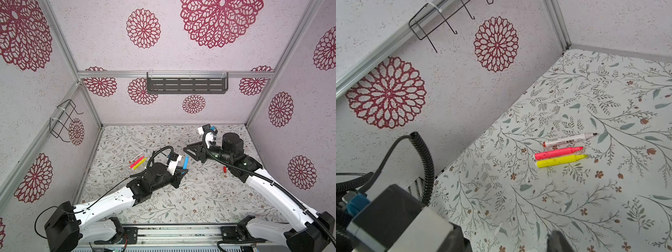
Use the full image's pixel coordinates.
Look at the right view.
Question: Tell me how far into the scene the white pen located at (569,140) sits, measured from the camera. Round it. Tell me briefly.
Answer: 52 centimeters or so.

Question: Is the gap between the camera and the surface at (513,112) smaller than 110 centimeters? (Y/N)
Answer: Y

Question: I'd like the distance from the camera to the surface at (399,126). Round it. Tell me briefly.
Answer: Roughly 68 centimeters from the viewpoint.

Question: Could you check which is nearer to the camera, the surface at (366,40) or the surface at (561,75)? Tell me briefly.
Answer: The surface at (366,40) is nearer the lens.

